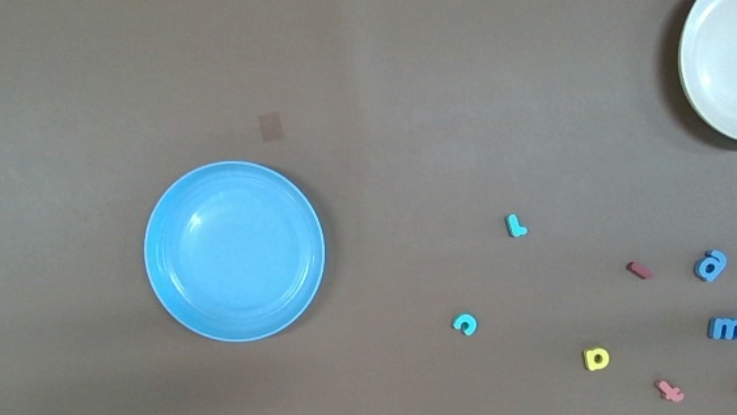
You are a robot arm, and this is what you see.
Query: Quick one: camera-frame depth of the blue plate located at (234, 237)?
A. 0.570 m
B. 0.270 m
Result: A
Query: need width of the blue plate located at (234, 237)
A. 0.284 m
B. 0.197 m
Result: B
